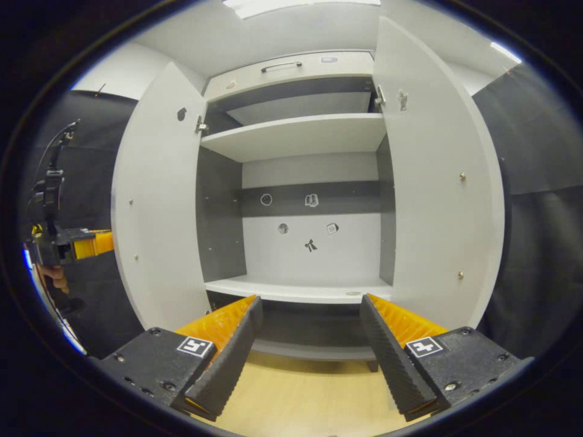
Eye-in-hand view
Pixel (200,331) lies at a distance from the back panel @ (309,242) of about 24.2 inches.
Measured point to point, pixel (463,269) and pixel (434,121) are 6.7 inches apart.
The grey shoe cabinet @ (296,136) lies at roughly 18.8 inches from the camera.
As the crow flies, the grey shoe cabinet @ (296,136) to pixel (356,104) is 9.9 inches.
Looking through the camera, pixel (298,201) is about 27.2 inches away.
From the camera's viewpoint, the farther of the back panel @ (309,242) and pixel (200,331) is the back panel @ (309,242).
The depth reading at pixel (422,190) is 8.2 inches.
